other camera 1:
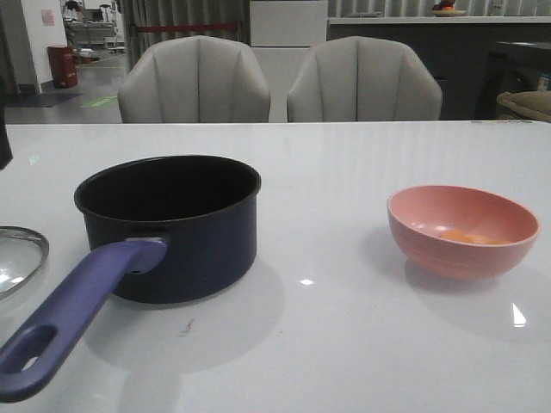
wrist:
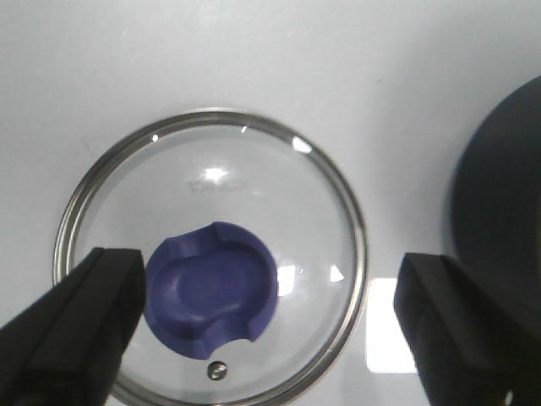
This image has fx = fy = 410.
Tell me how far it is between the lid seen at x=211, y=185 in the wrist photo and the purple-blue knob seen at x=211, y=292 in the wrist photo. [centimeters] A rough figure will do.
approximately 7 cm
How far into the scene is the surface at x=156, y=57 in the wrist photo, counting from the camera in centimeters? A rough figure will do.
approximately 23 cm
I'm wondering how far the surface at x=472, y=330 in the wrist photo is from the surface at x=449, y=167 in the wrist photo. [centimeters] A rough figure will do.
approximately 18 cm
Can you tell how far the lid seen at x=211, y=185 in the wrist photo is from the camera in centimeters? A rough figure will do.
approximately 24 cm
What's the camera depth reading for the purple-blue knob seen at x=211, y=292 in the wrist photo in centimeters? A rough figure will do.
approximately 19 cm
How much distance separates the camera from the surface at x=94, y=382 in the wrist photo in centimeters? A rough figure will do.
approximately 7 cm
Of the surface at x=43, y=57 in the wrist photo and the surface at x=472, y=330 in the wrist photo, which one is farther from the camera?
the surface at x=43, y=57 in the wrist photo
